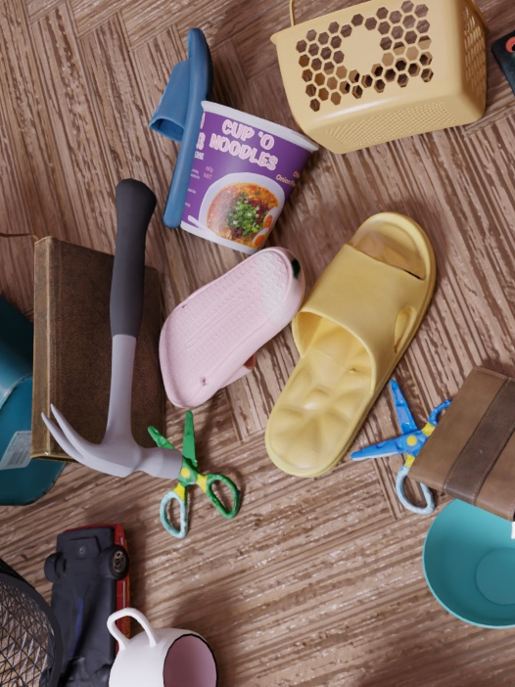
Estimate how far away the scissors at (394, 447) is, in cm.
80.3
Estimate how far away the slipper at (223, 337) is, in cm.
85.6
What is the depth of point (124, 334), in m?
0.844
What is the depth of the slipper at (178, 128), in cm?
93.4
